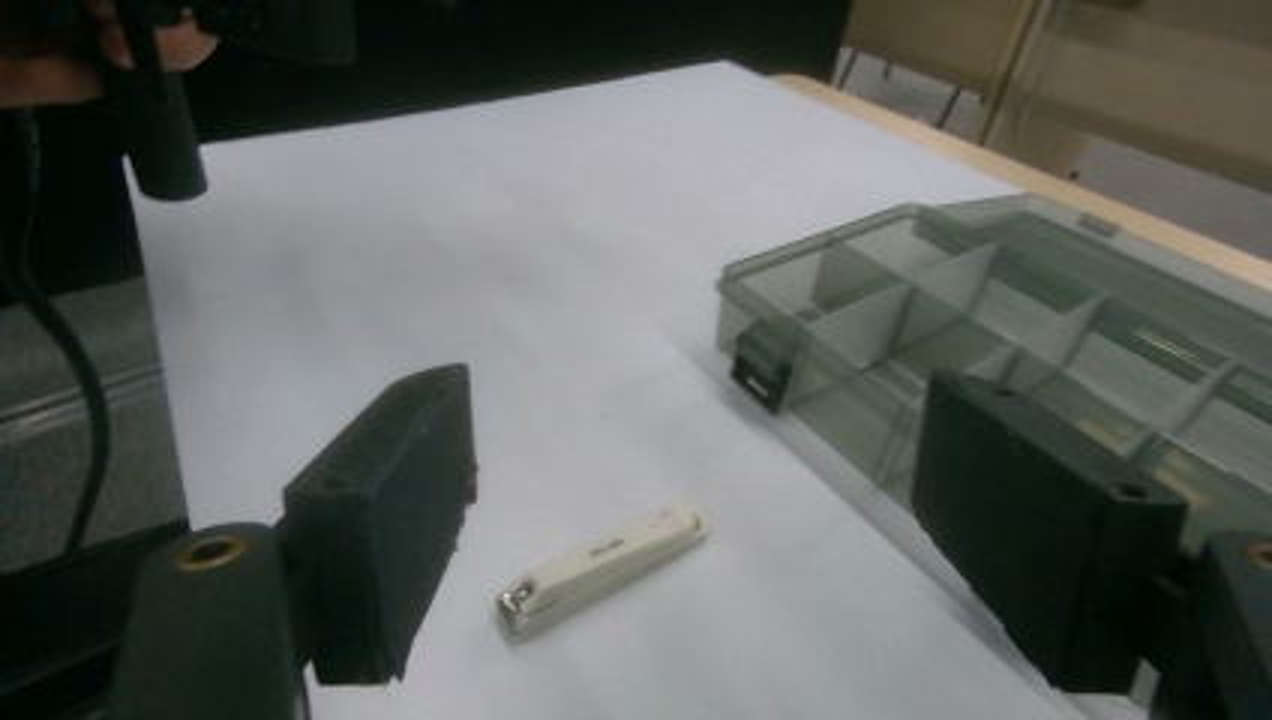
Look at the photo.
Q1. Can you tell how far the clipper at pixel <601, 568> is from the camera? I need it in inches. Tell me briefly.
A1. The estimated depth of the clipper at pixel <601, 568> from the camera is 7.8 in.

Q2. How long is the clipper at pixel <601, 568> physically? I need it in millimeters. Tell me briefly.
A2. Along its longest axis, the clipper at pixel <601, 568> measures 69 mm.

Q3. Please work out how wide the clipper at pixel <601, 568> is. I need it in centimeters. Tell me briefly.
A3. The estimated width of the clipper at pixel <601, 568> is 1.6 cm.

